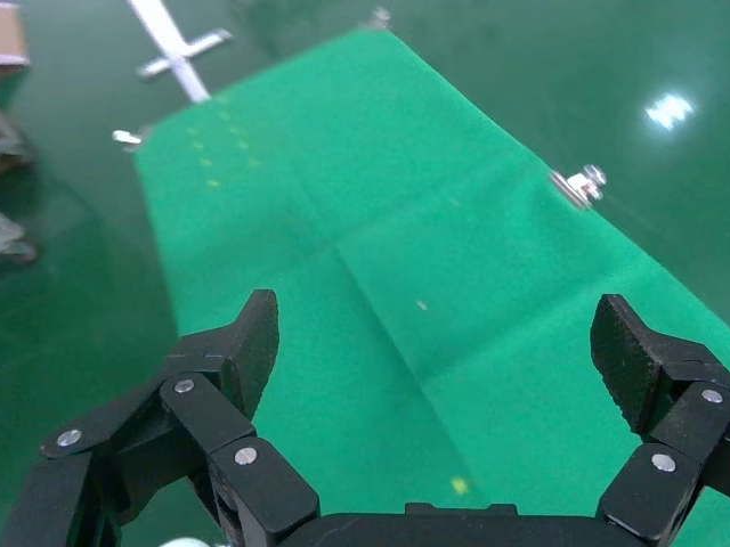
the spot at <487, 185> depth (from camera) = 71.2 cm.
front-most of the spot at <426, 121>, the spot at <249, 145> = The spot at <426, 121>.
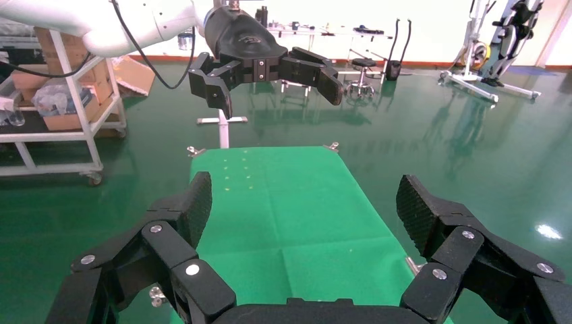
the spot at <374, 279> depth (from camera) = 69.8 cm.
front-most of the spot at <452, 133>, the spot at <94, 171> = The spot at <94, 171>.
